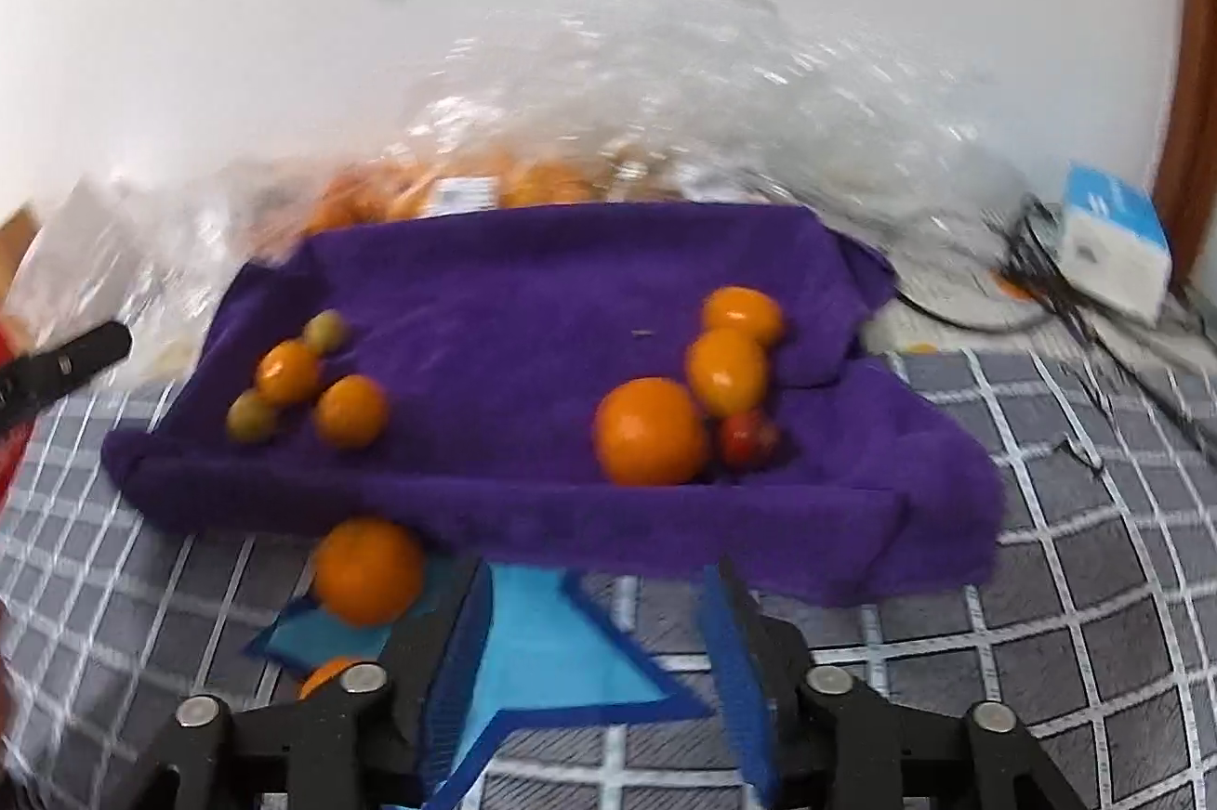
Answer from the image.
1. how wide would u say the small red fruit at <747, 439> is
Side to side, the width of the small red fruit at <747, 439> is about 0.024 m.
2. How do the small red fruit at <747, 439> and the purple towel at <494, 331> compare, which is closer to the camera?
Of the small red fruit at <747, 439> and the purple towel at <494, 331>, the lower depth value goes to the small red fruit.
